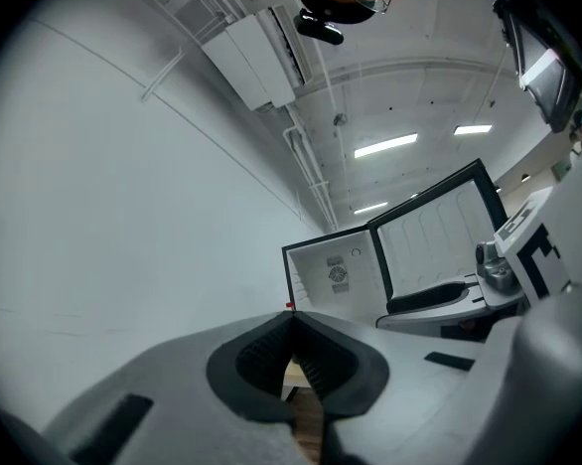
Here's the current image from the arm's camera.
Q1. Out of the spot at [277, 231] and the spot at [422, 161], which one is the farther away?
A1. spot at [422, 161]

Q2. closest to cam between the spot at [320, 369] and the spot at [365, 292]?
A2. spot at [320, 369]

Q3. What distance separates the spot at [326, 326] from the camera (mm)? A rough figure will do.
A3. 78

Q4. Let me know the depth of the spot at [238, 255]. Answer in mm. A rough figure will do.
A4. 985

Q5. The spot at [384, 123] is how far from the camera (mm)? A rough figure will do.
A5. 2089

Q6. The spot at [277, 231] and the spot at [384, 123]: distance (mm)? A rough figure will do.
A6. 2677

